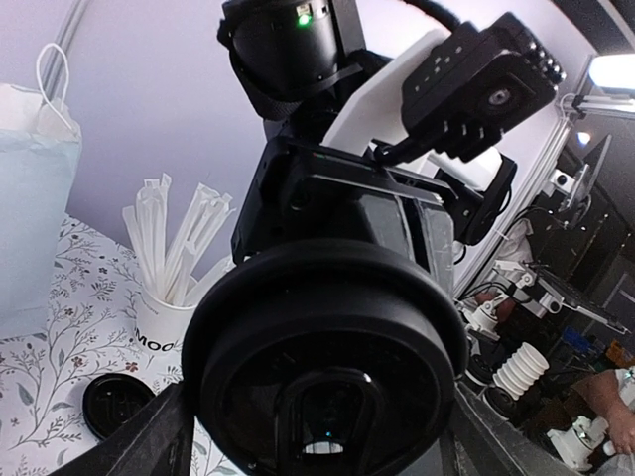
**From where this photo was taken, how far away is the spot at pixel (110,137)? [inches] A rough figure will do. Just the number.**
23

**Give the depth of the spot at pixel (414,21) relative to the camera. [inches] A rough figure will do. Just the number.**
21

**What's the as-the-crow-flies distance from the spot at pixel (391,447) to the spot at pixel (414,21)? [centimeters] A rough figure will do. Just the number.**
66

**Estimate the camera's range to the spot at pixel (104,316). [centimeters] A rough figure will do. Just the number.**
43

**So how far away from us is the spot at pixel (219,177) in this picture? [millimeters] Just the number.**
621

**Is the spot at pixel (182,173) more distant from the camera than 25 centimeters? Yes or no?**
Yes.

